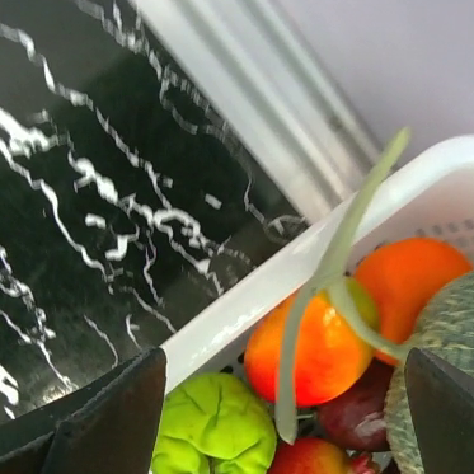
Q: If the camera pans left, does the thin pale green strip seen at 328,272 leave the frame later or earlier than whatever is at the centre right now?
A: earlier
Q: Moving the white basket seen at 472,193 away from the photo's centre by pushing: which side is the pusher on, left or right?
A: left
